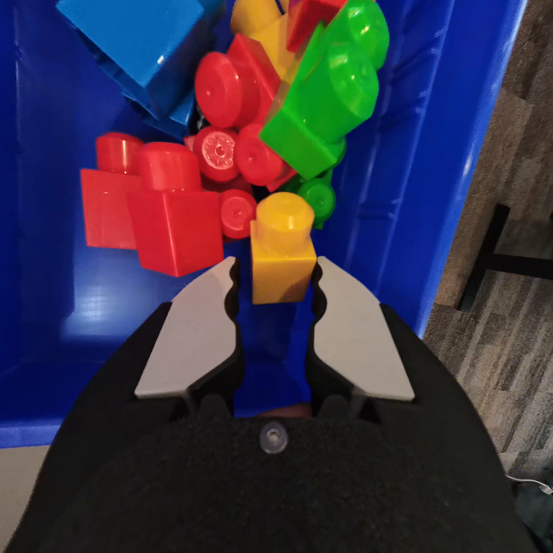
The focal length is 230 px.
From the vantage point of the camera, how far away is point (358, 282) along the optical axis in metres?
0.103

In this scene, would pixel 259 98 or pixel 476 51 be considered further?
pixel 259 98

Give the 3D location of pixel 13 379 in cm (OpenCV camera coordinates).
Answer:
(-15.7, 6.1, 13.8)

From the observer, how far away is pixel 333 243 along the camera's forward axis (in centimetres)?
15.4

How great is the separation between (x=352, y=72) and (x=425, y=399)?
10.2cm

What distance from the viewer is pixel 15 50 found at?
0.393 ft

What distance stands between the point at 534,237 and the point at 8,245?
6.387 feet

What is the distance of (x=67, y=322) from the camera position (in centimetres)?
15.4

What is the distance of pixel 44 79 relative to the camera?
0.414ft

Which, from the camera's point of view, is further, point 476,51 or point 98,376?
point 476,51

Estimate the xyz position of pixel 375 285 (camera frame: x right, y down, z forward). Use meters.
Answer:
(0.052, 0.005, 0.121)

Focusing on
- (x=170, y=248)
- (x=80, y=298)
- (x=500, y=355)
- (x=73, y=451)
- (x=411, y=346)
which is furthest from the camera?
(x=500, y=355)

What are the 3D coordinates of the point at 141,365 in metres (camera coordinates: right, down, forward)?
(-0.039, 0.026, 0.068)

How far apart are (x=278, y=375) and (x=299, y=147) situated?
16.1 cm

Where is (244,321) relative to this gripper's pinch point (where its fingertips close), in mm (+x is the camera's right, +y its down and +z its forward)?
(-25, 46, 43)

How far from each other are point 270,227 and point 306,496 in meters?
0.086

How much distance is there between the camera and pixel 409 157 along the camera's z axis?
108 mm

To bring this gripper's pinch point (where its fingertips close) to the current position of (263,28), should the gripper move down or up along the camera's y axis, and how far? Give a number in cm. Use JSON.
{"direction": "up", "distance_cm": 11.8}

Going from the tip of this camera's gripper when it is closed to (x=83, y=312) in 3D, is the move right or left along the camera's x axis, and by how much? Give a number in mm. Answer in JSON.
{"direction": "left", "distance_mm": 129}

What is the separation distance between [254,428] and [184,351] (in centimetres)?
3.4

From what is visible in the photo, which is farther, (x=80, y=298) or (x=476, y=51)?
(x=80, y=298)

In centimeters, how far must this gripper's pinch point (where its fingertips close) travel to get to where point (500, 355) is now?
195.2

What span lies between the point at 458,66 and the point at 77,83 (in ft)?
0.622

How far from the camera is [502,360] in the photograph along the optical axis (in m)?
1.447

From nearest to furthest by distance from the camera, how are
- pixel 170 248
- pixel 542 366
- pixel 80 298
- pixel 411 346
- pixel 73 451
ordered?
pixel 73 451 < pixel 411 346 < pixel 170 248 < pixel 80 298 < pixel 542 366

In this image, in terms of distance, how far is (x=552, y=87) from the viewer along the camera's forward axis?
1.085 m

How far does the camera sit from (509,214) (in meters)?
1.193
